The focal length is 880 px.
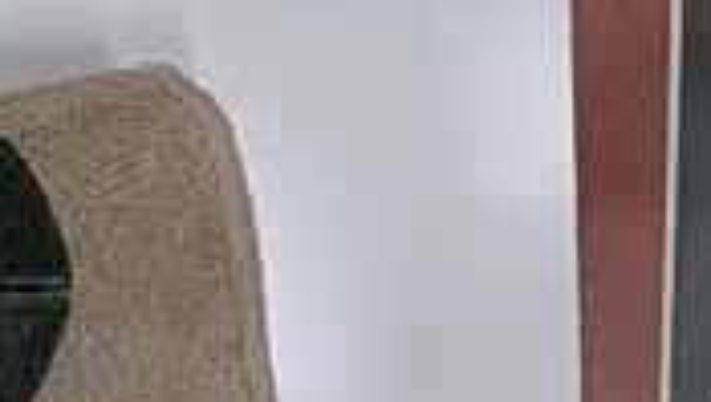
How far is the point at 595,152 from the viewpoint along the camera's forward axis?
100.34 inches

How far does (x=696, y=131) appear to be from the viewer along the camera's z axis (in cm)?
329.3

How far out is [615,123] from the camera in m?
2.632

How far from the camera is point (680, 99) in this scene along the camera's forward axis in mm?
3098

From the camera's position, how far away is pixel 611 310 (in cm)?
282.8

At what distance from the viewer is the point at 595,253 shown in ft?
8.704

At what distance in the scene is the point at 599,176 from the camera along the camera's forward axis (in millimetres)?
2591
